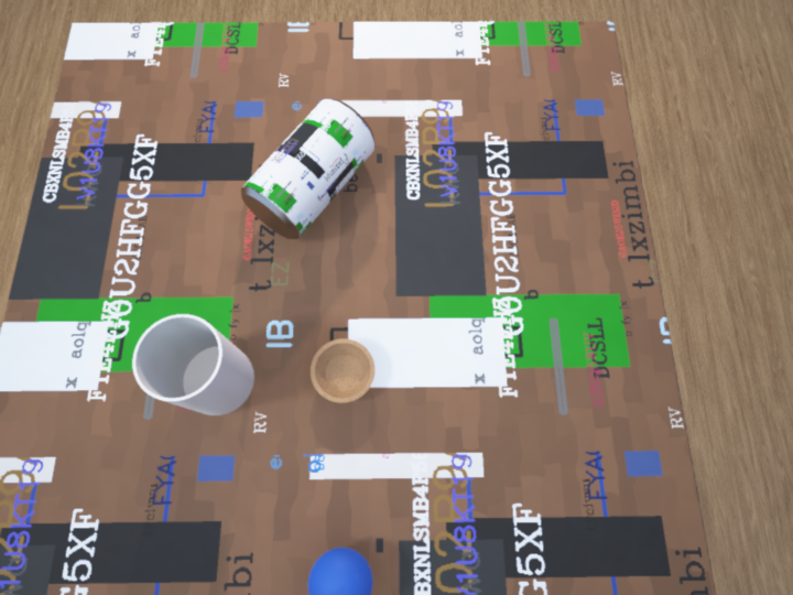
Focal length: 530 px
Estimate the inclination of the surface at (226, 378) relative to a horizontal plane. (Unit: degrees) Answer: 90°
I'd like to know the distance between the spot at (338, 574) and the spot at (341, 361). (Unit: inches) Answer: 6.5 inches
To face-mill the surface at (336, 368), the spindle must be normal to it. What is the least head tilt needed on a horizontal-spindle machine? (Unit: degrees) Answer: 90°
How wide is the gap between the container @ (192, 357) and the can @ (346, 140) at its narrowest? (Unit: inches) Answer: 4.2 inches
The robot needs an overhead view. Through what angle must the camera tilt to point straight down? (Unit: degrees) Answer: 19°
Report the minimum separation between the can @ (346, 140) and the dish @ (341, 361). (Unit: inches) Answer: 3.9 inches
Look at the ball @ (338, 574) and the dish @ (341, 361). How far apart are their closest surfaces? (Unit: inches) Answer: 4.3 inches
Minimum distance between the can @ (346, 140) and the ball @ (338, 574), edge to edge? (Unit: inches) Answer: 10.2 inches
